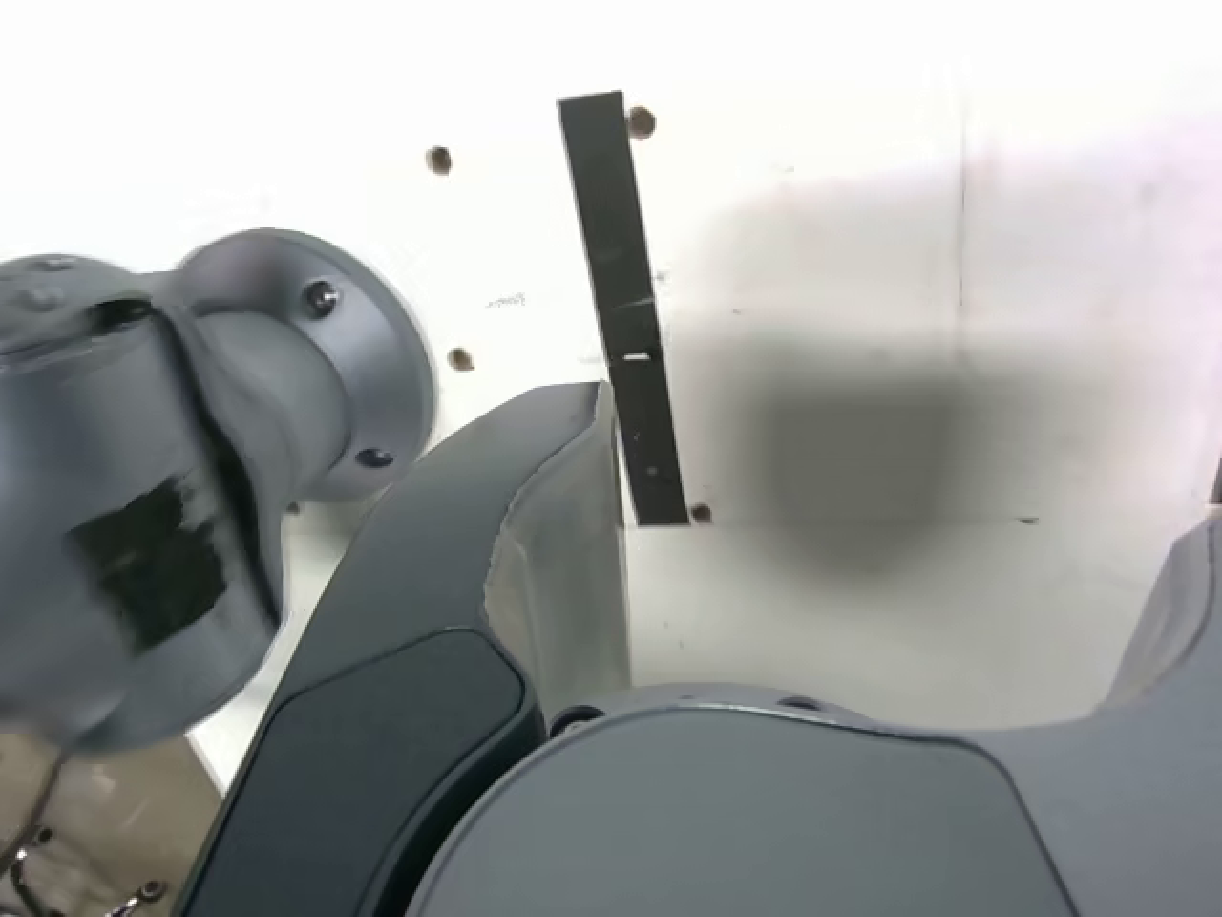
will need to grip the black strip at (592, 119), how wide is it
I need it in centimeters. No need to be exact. 2
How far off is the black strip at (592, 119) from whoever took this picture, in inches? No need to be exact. 9
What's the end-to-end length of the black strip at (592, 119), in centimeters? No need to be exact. 15
